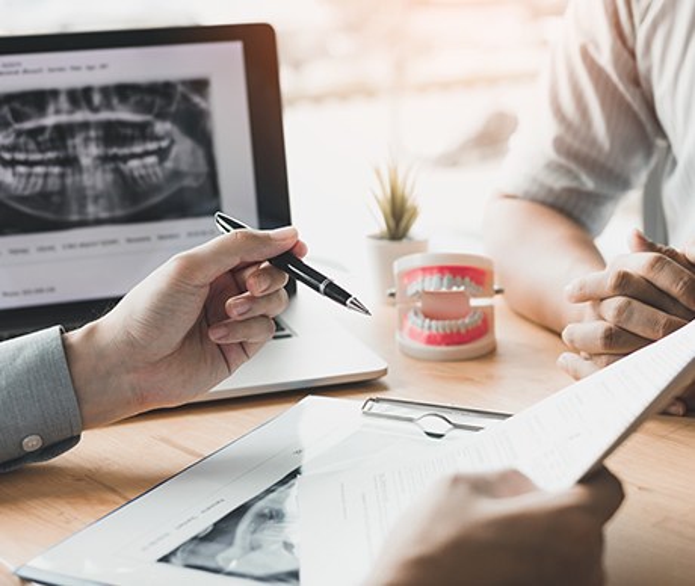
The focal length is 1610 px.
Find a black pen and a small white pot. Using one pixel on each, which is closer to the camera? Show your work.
Black pen: pixel (299, 271), depth ≈ 107.3 cm
Small white pot: pixel (386, 262), depth ≈ 133.2 cm
Comparison: 107.3 < 133.2
Answer: black pen
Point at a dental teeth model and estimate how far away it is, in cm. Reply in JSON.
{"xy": [444, 305], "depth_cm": 120.3}
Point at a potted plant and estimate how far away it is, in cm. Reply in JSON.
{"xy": [393, 225], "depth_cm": 134.4}
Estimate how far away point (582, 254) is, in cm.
128.3
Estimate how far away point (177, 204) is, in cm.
130.5
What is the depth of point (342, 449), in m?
1.016
